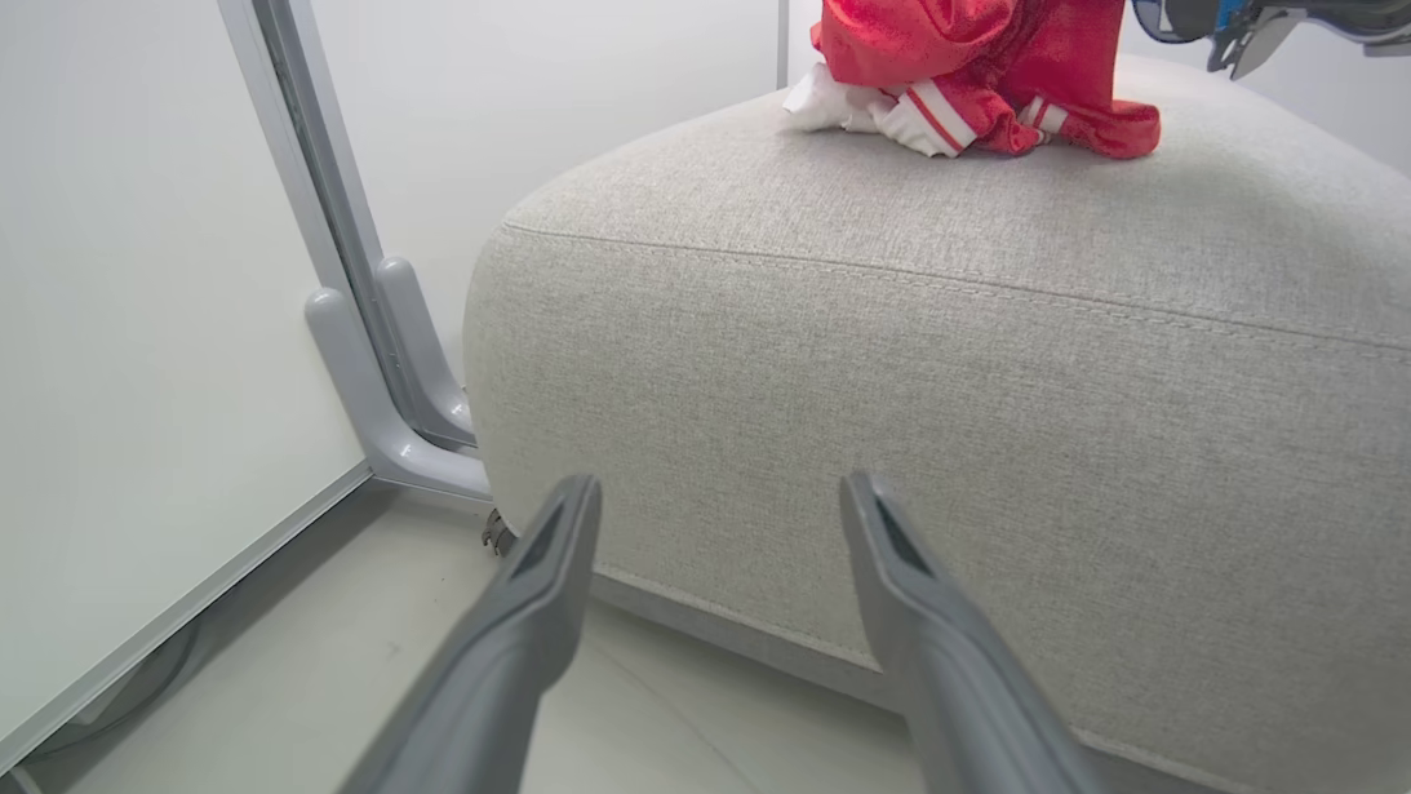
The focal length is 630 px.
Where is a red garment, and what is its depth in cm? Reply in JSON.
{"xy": [999, 66], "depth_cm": 30.0}
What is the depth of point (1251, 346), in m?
0.22
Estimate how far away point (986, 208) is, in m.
0.28
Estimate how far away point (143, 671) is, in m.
0.50
